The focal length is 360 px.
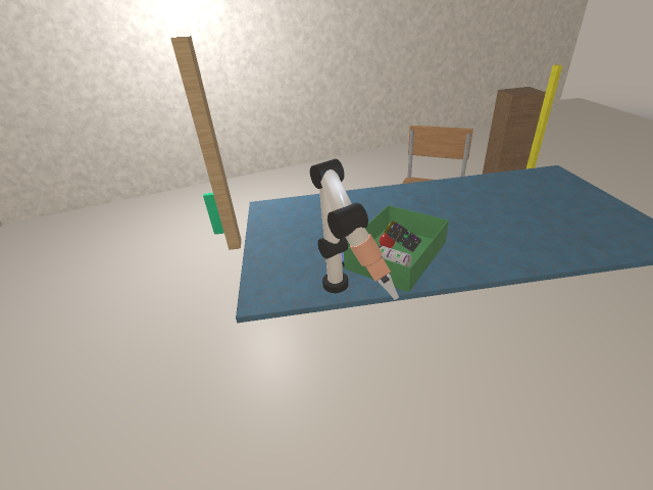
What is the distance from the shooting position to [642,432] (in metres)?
1.536

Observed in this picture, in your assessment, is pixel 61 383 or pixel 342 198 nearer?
pixel 342 198

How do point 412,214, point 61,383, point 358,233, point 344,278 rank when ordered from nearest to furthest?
point 358,233 < point 344,278 < point 412,214 < point 61,383

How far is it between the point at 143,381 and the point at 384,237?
1501mm

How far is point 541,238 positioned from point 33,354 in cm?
286.7

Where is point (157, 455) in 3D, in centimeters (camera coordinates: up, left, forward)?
(-94.2, 75.5, 160.0)

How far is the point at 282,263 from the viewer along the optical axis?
5.296 ft

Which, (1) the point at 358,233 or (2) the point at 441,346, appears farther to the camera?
(2) the point at 441,346

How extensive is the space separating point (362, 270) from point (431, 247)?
29.7 centimetres

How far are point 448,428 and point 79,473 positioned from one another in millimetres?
1638

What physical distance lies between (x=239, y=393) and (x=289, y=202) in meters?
1.069

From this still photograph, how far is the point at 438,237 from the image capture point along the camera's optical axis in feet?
5.011

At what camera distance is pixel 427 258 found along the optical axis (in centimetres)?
147.8

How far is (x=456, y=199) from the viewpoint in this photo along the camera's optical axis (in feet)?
6.532

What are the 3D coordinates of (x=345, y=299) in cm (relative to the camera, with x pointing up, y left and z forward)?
(-21.2, -7.3, 139.3)

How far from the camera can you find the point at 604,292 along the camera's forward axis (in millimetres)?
2231

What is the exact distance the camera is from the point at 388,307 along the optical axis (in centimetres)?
225.5

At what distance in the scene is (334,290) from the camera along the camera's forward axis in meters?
1.414

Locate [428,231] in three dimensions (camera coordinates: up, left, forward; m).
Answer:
(0.065, -0.476, 1.680)

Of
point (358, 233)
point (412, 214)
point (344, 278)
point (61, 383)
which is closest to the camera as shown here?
point (358, 233)

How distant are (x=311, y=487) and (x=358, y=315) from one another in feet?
3.190

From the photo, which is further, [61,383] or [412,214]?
[61,383]

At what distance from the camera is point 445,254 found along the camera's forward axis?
158.4cm
